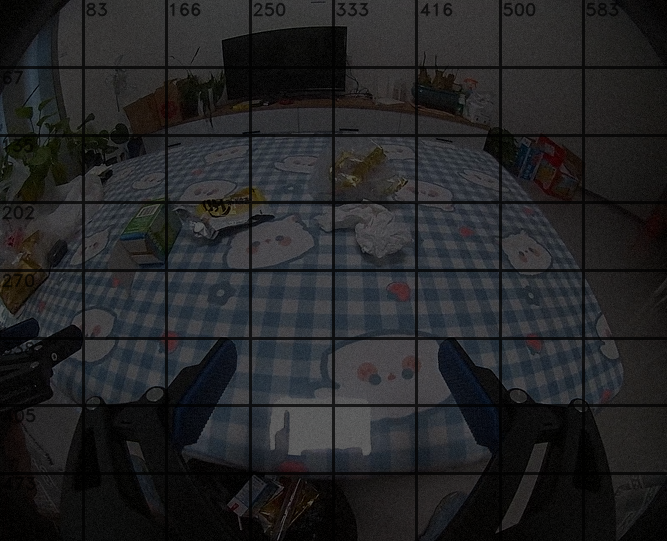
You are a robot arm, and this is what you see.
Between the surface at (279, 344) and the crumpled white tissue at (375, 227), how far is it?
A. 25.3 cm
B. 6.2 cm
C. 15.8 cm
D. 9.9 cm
C. 15.8 cm
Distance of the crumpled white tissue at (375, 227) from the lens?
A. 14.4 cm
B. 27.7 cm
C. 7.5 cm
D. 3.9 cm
B. 27.7 cm
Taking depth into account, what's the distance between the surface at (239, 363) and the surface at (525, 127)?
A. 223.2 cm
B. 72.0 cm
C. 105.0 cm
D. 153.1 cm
A. 223.2 cm
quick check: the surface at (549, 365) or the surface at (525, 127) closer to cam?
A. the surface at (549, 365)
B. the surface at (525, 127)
A. the surface at (549, 365)
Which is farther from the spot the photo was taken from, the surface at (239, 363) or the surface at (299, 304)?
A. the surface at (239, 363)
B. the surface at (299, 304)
B. the surface at (299, 304)
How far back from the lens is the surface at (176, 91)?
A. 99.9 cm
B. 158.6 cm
A. 99.9 cm
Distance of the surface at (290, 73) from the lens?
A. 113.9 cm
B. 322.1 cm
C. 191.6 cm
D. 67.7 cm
A. 113.9 cm
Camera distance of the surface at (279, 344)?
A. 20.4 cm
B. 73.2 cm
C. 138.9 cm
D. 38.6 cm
A. 20.4 cm
